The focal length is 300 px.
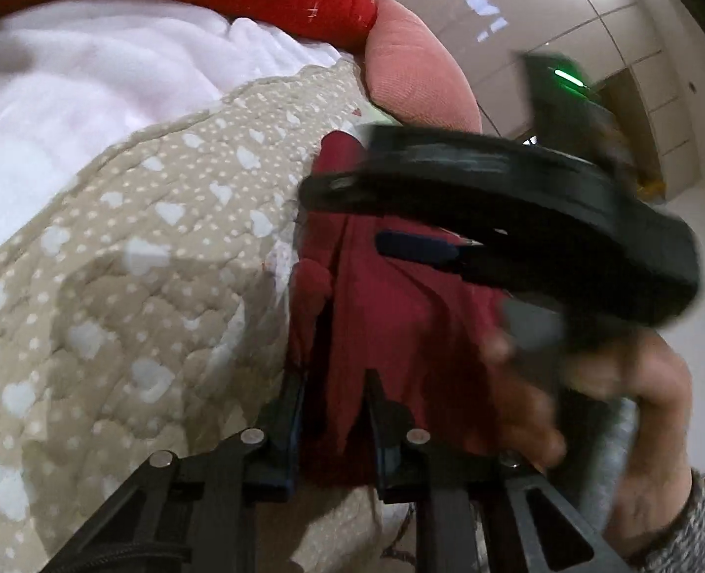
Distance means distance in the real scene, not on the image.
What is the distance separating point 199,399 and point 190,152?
0.385 ft

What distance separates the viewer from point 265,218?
0.150 metres

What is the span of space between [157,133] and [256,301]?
10.2 cm

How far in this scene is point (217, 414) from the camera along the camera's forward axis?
0.092 metres

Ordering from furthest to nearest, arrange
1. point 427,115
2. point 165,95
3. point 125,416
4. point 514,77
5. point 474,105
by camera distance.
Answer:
point 514,77, point 474,105, point 427,115, point 165,95, point 125,416

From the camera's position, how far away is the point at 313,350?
12.0 cm

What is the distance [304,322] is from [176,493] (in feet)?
0.285

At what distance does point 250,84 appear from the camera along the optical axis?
0.190 metres

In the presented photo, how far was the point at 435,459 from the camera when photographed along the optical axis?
0.066 m

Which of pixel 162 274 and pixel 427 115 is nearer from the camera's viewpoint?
pixel 162 274

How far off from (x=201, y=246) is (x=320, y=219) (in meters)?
0.063

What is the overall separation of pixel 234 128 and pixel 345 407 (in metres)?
0.167

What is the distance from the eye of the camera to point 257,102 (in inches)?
7.43

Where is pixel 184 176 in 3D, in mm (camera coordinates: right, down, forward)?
(-77, -53, 120)

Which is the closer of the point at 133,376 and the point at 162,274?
the point at 133,376

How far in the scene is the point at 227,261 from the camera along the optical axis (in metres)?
0.122

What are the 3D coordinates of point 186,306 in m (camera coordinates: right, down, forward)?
(-0.060, 0.007, 0.099)

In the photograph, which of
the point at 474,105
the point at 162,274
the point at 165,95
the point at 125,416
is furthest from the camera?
the point at 474,105

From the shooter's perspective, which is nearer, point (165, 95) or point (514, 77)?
point (165, 95)

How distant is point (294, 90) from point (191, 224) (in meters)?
0.213

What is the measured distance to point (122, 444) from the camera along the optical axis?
0.061 meters

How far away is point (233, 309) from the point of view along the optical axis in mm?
115

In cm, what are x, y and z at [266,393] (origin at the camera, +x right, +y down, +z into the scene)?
(-3.4, 4.3, 11.2)
